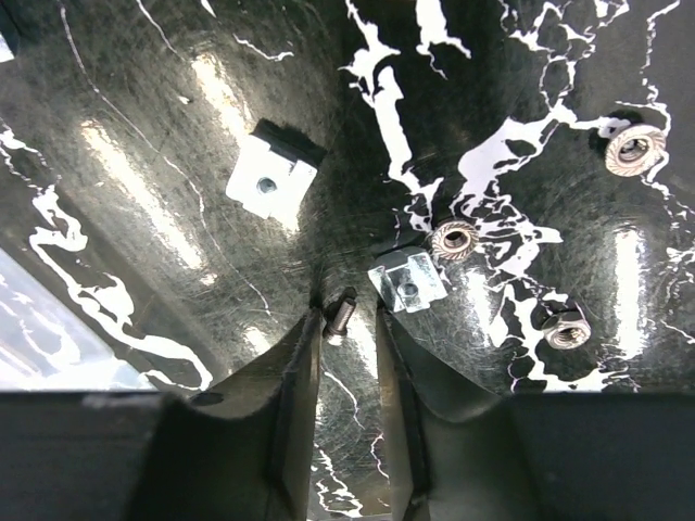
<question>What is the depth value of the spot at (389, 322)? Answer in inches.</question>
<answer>I'd say 5.0 in.</answer>
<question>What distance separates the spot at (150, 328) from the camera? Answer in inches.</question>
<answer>The depth is 6.3 in.</answer>
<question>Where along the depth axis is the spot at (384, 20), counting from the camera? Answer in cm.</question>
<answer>Estimated at 9.3 cm.</answer>
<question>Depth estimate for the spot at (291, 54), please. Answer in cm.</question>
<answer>9.8 cm from the camera.</answer>
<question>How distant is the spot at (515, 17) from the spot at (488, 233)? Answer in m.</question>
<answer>Somewhere around 0.057 m.</answer>
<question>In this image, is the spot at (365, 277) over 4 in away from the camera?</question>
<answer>yes</answer>
